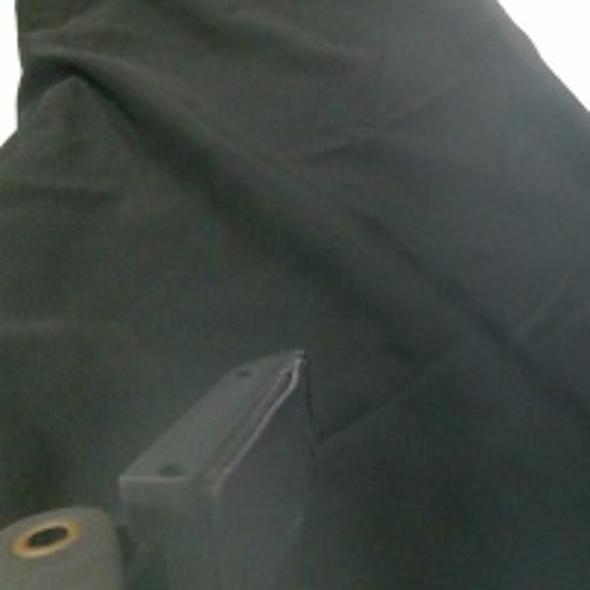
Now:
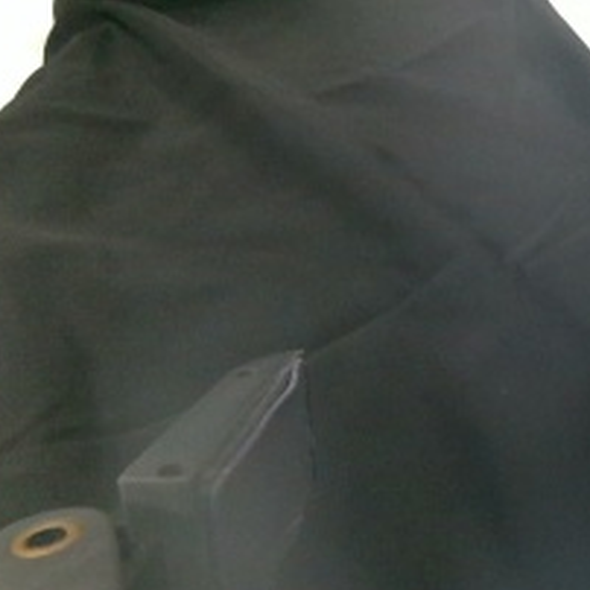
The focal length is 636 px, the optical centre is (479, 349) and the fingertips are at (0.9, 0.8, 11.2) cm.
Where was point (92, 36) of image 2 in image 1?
[60, 96]
